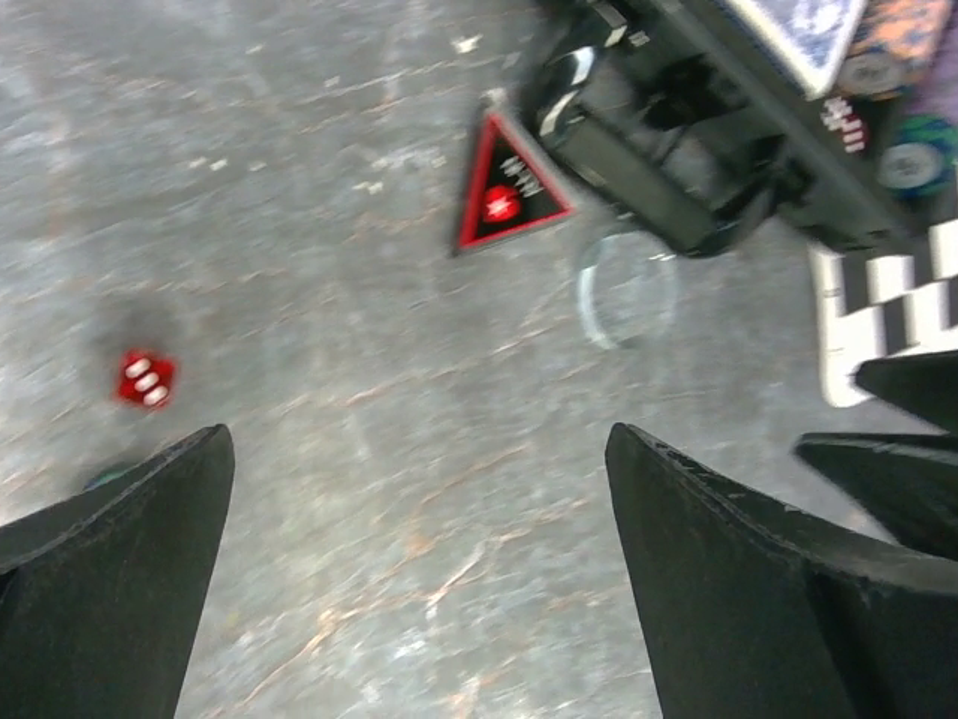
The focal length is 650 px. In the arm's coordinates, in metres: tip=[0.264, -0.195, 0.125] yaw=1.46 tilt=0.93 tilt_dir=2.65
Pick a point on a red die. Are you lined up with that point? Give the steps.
Red die: pixel (145, 375)
Going straight down, the gripper lands at: (289, 399)
Gap right in the picture ≈ -0.053 m
Gap up in the picture ≈ 0.012 m
Picture right, in the arm's axes = (cos(yaw), sin(yaw)) = (cos(1.46), sin(1.46)) = (0.111, 0.994)
Picture up, in the arm's axes = (-sin(yaw), cos(yaw)) = (-0.994, 0.111)
Move = gap right × picture right + gap up × picture up = -0.053 × (0.111, 0.994) + 0.012 × (-0.994, 0.111) = (-0.018, -0.051) m
Goal = tip + move = (0.264, -0.195) + (-0.018, -0.051) = (0.246, -0.246) m
Distance to move = √((-0.018)² + (-0.051)²) = 0.054 m
Lined up (within 0.02 m)? 0.054 ≥ 0.02, so no
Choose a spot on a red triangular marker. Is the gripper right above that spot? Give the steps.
Red triangular marker: pixel (517, 201)
Going straight down, the gripper lands at: (289, 399)
Gap right in the picture ≈ 0.098 m
Gap up in the picture ≈ 0.083 m
Picture right, in the arm's axes = (cos(yaw), sin(yaw)) = (cos(1.46), sin(1.46)) = (0.111, 0.994)
Picture up, in the arm's axes = (-sin(yaw), cos(yaw)) = (-0.994, 0.111)
Move = gap right × picture right + gap up × picture up = 0.098 × (0.111, 0.994) + 0.083 × (-0.994, 0.111) = (-0.072, 0.107) m
Goal = tip + move = (0.264, -0.195) + (-0.072, 0.107) = (0.192, -0.088) m
Distance to move = √((-0.072)² + 0.107²) = 0.129 m
Lined up (within 0.02 m)? 0.129 ≥ 0.02, so no
